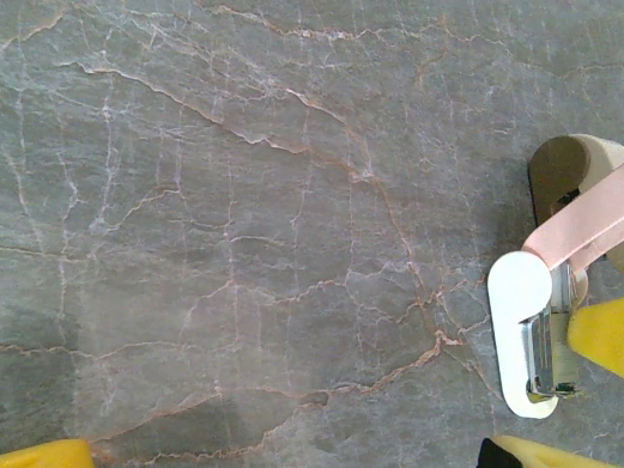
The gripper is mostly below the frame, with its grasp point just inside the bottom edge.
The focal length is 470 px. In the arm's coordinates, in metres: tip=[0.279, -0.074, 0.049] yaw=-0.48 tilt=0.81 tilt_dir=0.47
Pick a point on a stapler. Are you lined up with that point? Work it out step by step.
Stapler: at (599, 196)
Where the gripper would land if lowered vertically: (207, 439)
Offset right in the image ≈ 0.118 m
Offset up in the image ≈ 0.074 m
Image right, in the arm's axes = (cos(yaw), sin(yaw)) = (cos(-0.48), sin(-0.48)) = (0.887, -0.462)
Image up, in the arm's axes = (-sin(yaw), cos(yaw)) = (0.462, 0.887)
Move = offset right × image right + offset up × image up = 0.118 × (0.887, -0.462) + 0.074 × (0.462, 0.887) = (0.139, 0.011) m
New position = tip + move = (0.279, -0.074) + (0.139, 0.011) = (0.418, -0.063) m
Distance to move = √(0.139² + 0.011²) = 0.139 m
Lined up (within 0.02 m)? 0.139 ≥ 0.02, so no
